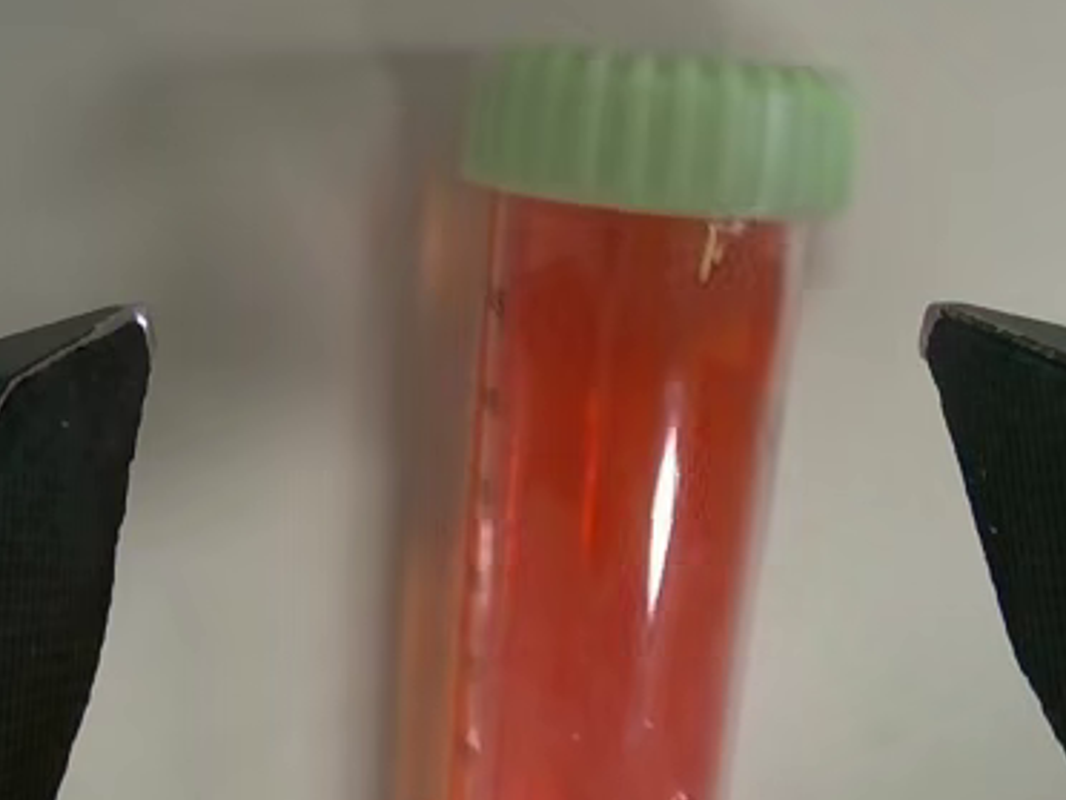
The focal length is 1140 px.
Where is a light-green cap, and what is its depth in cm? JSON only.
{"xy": [628, 130], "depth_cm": 9.7}
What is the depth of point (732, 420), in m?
0.11
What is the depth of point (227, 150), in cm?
11.8
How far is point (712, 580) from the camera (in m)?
0.12
